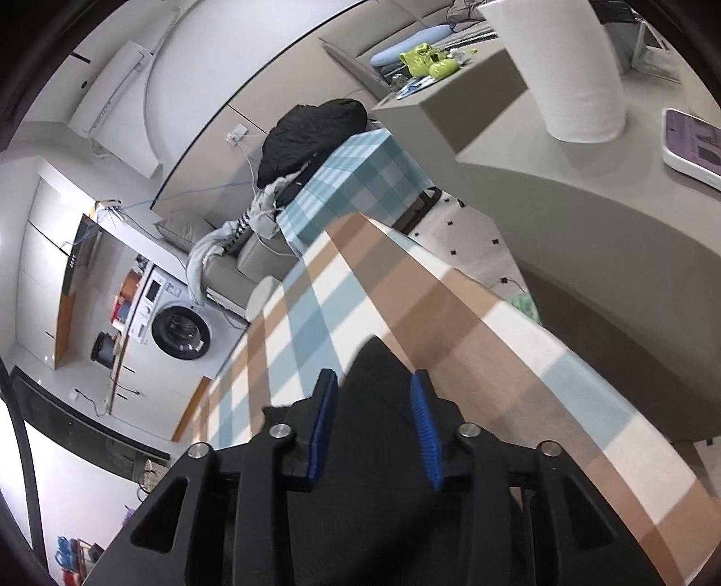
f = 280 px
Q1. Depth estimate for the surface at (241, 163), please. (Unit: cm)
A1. Looks like 197 centimeters.

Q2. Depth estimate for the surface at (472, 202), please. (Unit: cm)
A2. Looks like 74 centimeters.

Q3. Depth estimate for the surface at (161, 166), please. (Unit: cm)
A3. Looks like 169 centimeters.

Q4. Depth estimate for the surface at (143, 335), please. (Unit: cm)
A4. Looks like 176 centimeters.

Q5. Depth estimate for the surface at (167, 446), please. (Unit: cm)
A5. Looks like 222 centimeters.

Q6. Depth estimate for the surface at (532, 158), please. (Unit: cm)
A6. Looks like 17 centimeters.

